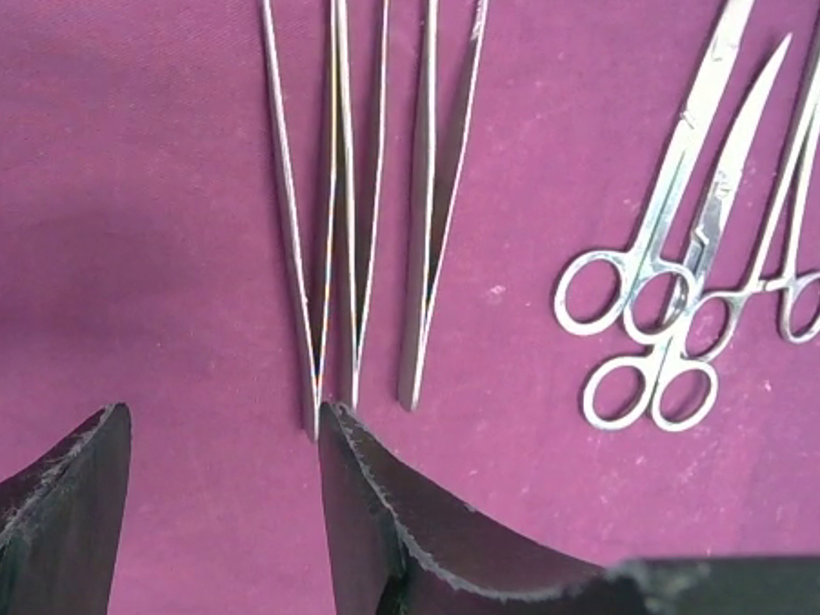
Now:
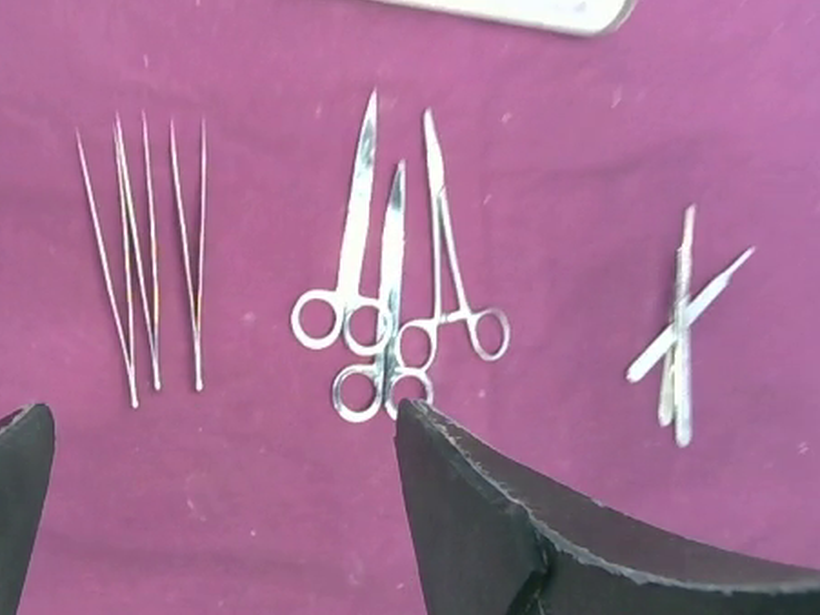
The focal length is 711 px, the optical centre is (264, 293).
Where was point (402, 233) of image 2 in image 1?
[745, 158]
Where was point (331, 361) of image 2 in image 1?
[595, 351]
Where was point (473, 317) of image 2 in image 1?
[796, 284]
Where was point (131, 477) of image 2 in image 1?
[294, 521]
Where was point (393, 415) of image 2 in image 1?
[655, 420]
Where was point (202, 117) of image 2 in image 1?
out of view
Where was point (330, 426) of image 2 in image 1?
[569, 438]
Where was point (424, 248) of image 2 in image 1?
[766, 181]
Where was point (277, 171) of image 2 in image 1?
[593, 43]
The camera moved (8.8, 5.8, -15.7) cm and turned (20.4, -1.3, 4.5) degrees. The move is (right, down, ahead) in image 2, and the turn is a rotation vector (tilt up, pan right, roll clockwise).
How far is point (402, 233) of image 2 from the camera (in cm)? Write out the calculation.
Same point in image 1: (745, 158)
Lens distortion: small
Corrected for the turn = (745, 158) rotated by (-20.4, 1.3, -4.5) degrees = (760, 375)
Shift in x = 760 − 402 = 358 px
Pixels from centre = 760 − 264 = 496 px
Depth = (focal length × move right − pixels from centre × move ahead) / shift = (711 × 8.8 − 496 × (-15.7)) / 358 = (6256.8 − (-7787.2)) / 358 = 14044 / 358 = 39.2 cm
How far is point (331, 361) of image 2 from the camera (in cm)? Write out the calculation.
Same point in image 1: (595, 351)
Lens distortion: small
Corrected for the turn = (595, 351) rotated by (-20.4, 1.3, -4.5) degrees = (662, 596)
Shift in x = 662 − 331 = 331 px
Pixels from centre = 662 − 264 = 398 px
Depth = (focal length × move right − pixels from centre × move ahead) / shift = (711 × 8.8 − 398 × (-15.7)) / 331 = (6256.8 − (-6248.6)) / 331 = 12505.4 / 331 = 37.8 cm
